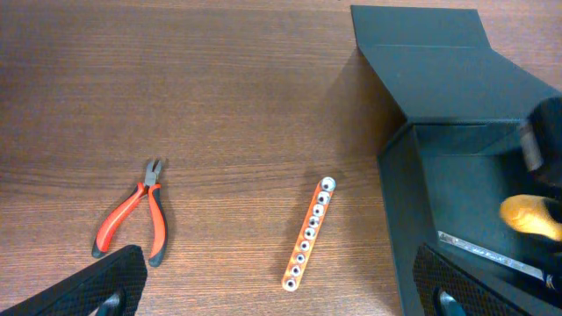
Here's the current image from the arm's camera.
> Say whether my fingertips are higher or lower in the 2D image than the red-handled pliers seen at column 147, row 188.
Lower.
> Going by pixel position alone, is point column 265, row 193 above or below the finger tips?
Above.
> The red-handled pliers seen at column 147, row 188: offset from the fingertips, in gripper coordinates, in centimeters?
14 left, 9 down, 18 forward
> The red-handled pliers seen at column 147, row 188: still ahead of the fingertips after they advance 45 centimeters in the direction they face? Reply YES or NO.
NO.
